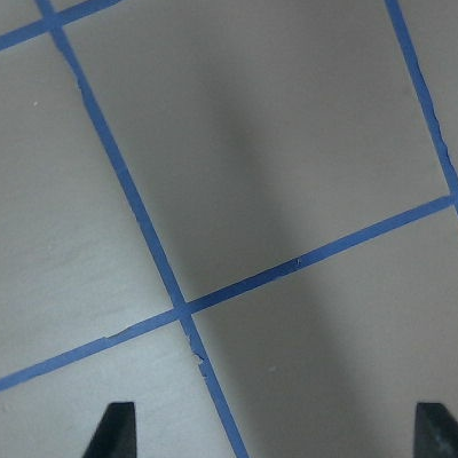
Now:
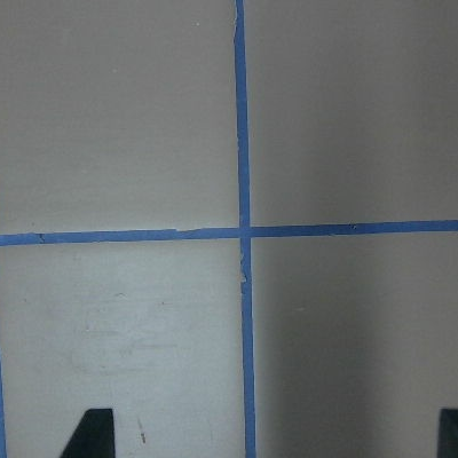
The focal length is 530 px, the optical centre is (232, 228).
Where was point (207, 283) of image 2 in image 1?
[162, 379]
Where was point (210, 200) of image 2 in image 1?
[130, 291]
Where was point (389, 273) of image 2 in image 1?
[353, 294]
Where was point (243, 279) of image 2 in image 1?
[199, 361]
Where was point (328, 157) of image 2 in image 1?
[241, 196]
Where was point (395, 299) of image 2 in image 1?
[369, 319]
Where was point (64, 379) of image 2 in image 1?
out of view
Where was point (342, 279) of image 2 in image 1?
[306, 320]
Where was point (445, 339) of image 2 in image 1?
[435, 340]
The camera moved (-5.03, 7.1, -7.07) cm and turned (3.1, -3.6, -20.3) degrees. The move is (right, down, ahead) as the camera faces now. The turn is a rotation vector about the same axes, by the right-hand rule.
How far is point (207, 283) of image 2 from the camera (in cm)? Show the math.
Same point in image 1: (162, 379)
Lens distortion: small
Without the rotation = (162, 379) rotated by (-3.1, 3.6, 20.3) degrees = (141, 380)
Disparity in y = 380 - 283 = 97 px
Pixels from centre = 380 - 228 = 152 px
Depth = (focal length * move down - pixels from centre * move ahead) / disparity = (530 * 7.1 - 152 * (-7.07)) / 97 = (3763 - (-1074.64)) / 97 = 4837.64 / 97 = 49.9 cm
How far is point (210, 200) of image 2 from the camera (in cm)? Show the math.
Same point in image 1: (130, 291)
Lens distortion: small
Without the rotation = (130, 291) rotated by (-3.1, 3.6, 20.3) degrees = (143, 285)
Disparity in y = 285 - 200 = 85 px
Pixels from centre = 285 - 228 = 57 px
Depth = (focal length * move down - pixels from centre * move ahead) / disparity = (530 * 7.1 - 57 * (-7.07)) / 85 = (3763 - (-402.99)) / 85 = 4165.99 / 85 = 49.0 cm
